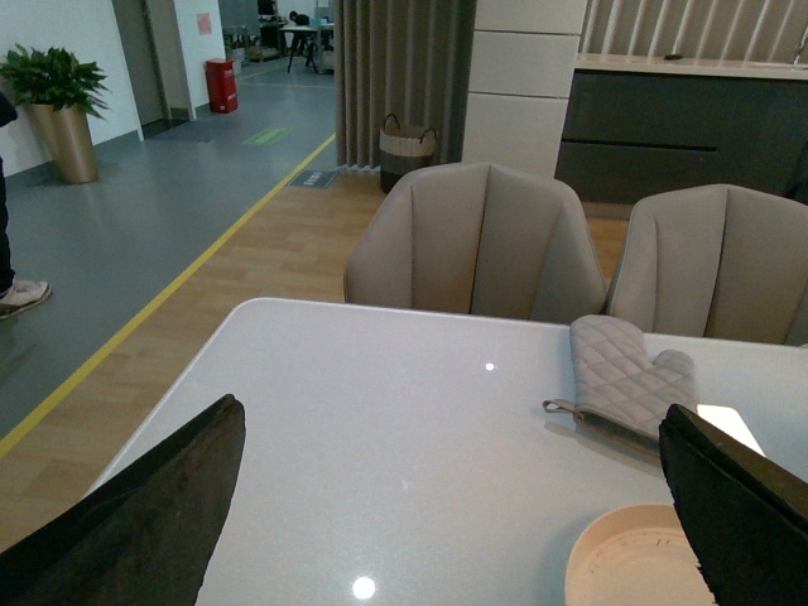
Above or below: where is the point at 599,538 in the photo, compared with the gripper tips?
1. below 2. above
1
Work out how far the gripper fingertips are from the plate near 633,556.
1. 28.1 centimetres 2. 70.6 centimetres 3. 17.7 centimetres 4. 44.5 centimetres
4
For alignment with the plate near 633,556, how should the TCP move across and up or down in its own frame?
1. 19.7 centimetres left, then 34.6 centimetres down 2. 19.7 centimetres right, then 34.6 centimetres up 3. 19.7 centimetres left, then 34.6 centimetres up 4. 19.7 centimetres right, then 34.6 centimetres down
4
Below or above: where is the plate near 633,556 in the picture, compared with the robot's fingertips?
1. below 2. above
1
